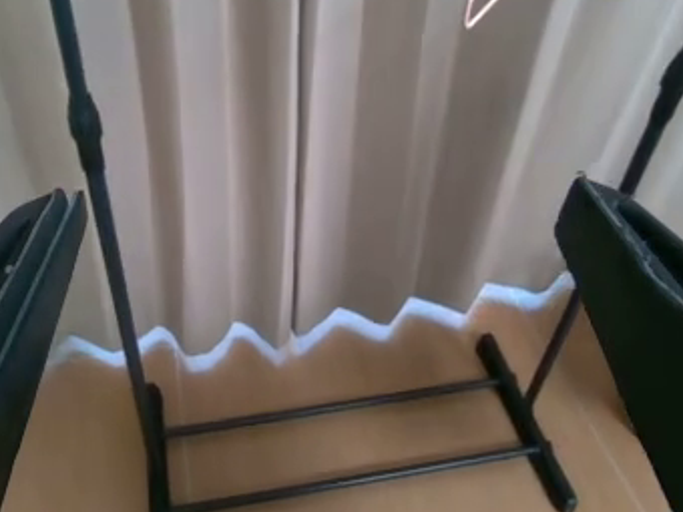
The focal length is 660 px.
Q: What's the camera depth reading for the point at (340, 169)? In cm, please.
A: Close to 119 centimetres.
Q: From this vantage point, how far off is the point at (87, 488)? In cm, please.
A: Roughly 123 centimetres.
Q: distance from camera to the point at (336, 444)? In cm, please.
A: Approximately 134 centimetres.
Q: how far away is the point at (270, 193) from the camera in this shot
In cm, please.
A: I'd estimate 115 centimetres.
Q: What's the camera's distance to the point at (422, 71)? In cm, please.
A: That's 107 centimetres.
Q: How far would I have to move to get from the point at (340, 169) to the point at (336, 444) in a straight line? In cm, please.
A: Roughly 56 centimetres.
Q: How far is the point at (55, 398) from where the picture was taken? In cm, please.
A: I'd estimate 136 centimetres.
